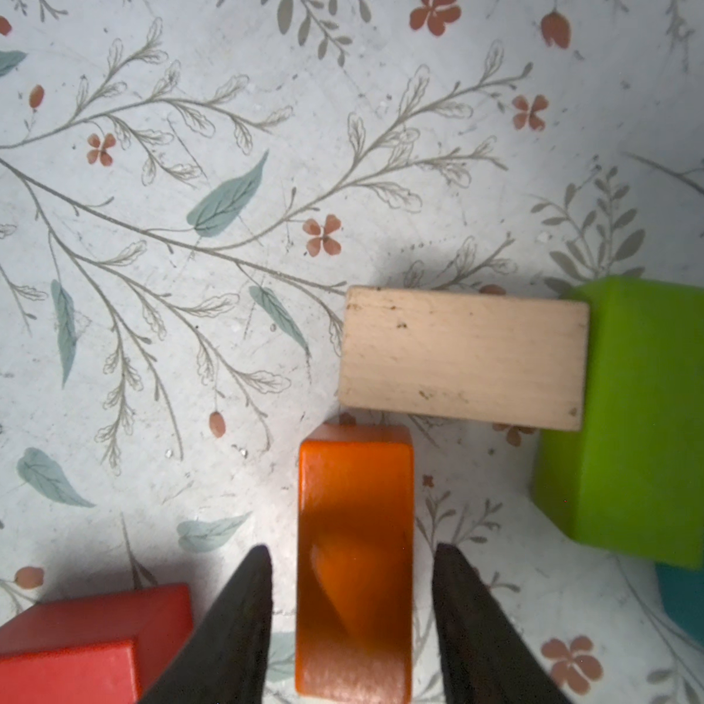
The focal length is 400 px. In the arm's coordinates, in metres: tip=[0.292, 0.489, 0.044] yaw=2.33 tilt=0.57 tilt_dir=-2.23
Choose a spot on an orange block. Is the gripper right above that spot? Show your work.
Orange block: at (354, 481)
Spot straight below the gripper: (360, 567)
Error right in the picture: about -0.001 m
Error up in the picture: about 0.019 m
Picture right, in the arm's axes = (cos(yaw), sin(yaw)) = (cos(2.33), sin(2.33)) = (-0.688, 0.725)
Picture up, in the arm's axes = (-sin(yaw), cos(yaw)) = (-0.725, -0.688)
Move = error right * picture right + error up * picture up = -0.001 * (-0.688, 0.725) + 0.019 * (-0.725, -0.688) = (-0.013, -0.014) m
New position = tip + move = (0.292, 0.489) + (-0.013, -0.014) = (0.279, 0.475) m
Distance to move = sqrt((-0.013)^2 + (-0.014)^2) = 0.019 m
Lined up (within 0.02 m)? 0.019 < 0.02, so yes
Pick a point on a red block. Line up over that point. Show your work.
Red block: at (74, 647)
Spot straight below the gripper: (360, 567)
Error right in the picture: about -0.076 m
Error up in the picture: about -0.025 m
Picture right, in the arm's axes = (cos(yaw), sin(yaw)) = (cos(2.33), sin(2.33)) = (-0.688, 0.725)
Picture up, in the arm's axes = (-sin(yaw), cos(yaw)) = (-0.725, -0.688)
Move = error right * picture right + error up * picture up = -0.076 * (-0.688, 0.725) + (-0.025) * (-0.725, -0.688) = (0.070, -0.038) m
New position = tip + move = (0.292, 0.489) + (0.070, -0.038) = (0.362, 0.451) m
Distance to move = sqrt(0.070^2 + (-0.038)^2) = 0.080 m
Lined up already (within 0.02 m)? 0.080 >= 0.02, so no
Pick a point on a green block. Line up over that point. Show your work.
Green block: at (633, 420)
Spot straight below the gripper: (360, 567)
Error right in the picture: about 0.064 m
Error up in the picture: about 0.034 m
Picture right, in the arm's axes = (cos(yaw), sin(yaw)) = (cos(2.33), sin(2.33)) = (-0.688, 0.725)
Picture up, in the arm's axes = (-sin(yaw), cos(yaw)) = (-0.725, -0.688)
Move = error right * picture right + error up * picture up = 0.064 * (-0.688, 0.725) + 0.034 * (-0.725, -0.688) = (-0.069, 0.023) m
New position = tip + move = (0.292, 0.489) + (-0.069, 0.023) = (0.223, 0.512) m
Distance to move = sqrt((-0.069)^2 + 0.023^2) = 0.073 m
Lined up already (within 0.02 m)? 0.073 >= 0.02, so no
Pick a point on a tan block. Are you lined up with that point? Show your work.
Tan block: at (462, 356)
Spot straight below the gripper: (360, 567)
Error right in the picture: about 0.025 m
Error up in the picture: about 0.048 m
Picture right, in the arm's axes = (cos(yaw), sin(yaw)) = (cos(2.33), sin(2.33)) = (-0.688, 0.725)
Picture up, in the arm's axes = (-sin(yaw), cos(yaw)) = (-0.725, -0.688)
Move = error right * picture right + error up * picture up = 0.025 * (-0.688, 0.725) + 0.048 * (-0.725, -0.688) = (-0.052, -0.015) m
New position = tip + move = (0.292, 0.489) + (-0.052, -0.015) = (0.240, 0.474) m
Distance to move = sqrt((-0.052)^2 + (-0.015)^2) = 0.054 m
Lined up (within 0.02 m)? 0.054 >= 0.02, so no
